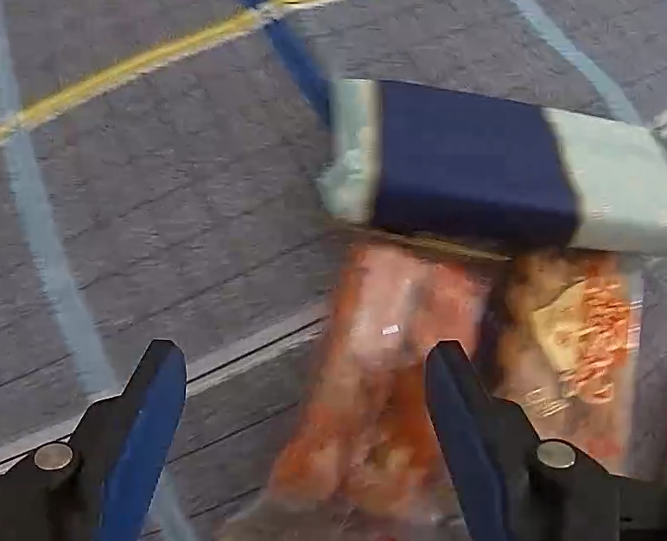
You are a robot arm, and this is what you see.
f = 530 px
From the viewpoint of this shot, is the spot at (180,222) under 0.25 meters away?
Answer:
Yes.
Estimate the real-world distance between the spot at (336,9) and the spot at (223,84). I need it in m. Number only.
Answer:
0.055
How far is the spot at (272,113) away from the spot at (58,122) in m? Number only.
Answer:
0.078
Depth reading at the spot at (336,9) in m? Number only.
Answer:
0.186
